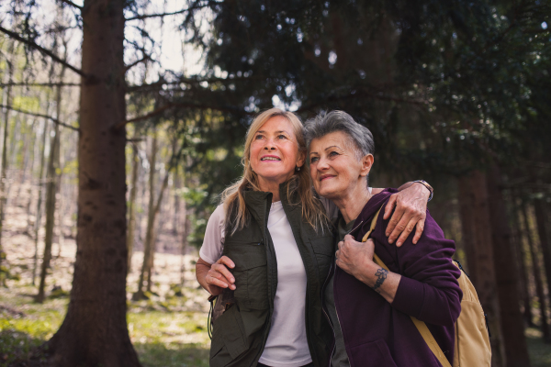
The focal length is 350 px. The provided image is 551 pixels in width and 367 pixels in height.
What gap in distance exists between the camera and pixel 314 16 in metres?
3.54

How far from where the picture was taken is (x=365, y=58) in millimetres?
9930

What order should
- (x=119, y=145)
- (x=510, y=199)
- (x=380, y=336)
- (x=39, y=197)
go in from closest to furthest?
1. (x=380, y=336)
2. (x=119, y=145)
3. (x=510, y=199)
4. (x=39, y=197)

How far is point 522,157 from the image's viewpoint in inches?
354

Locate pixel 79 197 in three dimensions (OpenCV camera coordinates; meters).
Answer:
(-2.39, 0.17, 4.23)

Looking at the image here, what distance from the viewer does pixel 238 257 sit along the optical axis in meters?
2.04

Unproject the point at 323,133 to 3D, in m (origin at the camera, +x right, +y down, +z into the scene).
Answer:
(0.29, -0.30, 2.11)

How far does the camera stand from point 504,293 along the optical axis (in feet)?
27.1

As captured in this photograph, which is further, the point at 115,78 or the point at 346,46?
the point at 346,46

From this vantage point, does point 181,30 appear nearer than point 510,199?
Yes

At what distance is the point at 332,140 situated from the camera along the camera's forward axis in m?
2.05

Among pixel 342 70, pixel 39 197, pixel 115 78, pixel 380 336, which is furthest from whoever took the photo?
pixel 39 197

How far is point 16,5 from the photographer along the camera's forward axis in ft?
10.00

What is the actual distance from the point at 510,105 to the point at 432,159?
1.89m

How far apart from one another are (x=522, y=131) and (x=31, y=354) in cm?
789

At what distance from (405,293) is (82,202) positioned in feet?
12.9

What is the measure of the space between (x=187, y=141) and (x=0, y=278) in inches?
564

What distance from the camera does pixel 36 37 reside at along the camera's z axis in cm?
342

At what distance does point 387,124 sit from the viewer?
159 inches

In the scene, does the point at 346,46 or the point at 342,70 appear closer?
the point at 342,70

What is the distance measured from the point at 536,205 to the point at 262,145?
1255 cm

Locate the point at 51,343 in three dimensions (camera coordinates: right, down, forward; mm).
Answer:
(-2560, 1834, 3984)

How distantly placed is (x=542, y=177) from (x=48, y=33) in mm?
12404
